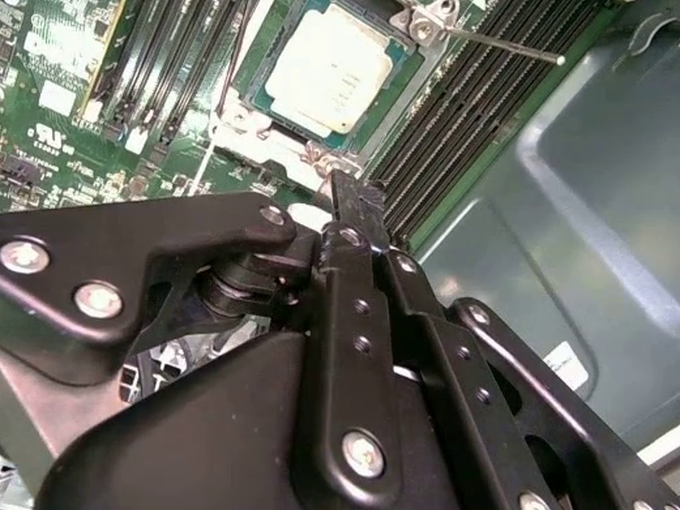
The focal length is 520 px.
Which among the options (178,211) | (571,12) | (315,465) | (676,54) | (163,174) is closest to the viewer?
(315,465)

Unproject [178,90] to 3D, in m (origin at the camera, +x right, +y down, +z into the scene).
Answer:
(-0.068, -0.070, 0.211)

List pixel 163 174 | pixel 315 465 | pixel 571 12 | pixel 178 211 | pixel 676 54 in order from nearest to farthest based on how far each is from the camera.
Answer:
pixel 315 465 → pixel 178 211 → pixel 676 54 → pixel 571 12 → pixel 163 174

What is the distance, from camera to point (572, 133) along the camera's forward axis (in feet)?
0.713

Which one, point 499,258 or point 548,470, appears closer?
point 548,470

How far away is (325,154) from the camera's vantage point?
0.765 feet

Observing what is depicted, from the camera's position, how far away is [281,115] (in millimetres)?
218

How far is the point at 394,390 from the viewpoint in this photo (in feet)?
0.259

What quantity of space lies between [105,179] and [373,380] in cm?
20.2

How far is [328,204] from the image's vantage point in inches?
6.08

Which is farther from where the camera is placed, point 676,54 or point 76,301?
point 676,54

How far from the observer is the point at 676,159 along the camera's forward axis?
0.558 feet

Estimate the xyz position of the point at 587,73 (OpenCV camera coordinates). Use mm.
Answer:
(105, -77, 222)

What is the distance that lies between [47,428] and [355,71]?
0.595 feet

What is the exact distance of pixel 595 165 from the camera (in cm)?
19.9

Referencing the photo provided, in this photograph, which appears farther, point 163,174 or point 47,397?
point 163,174

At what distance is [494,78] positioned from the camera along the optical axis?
224 mm

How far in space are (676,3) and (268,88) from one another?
157 millimetres

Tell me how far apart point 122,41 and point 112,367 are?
160mm

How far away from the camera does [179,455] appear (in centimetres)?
5.9

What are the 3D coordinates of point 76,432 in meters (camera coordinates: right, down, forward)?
(-0.032, 0.022, 0.062)

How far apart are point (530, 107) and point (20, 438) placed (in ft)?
0.752

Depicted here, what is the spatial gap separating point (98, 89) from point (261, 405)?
6.50 inches
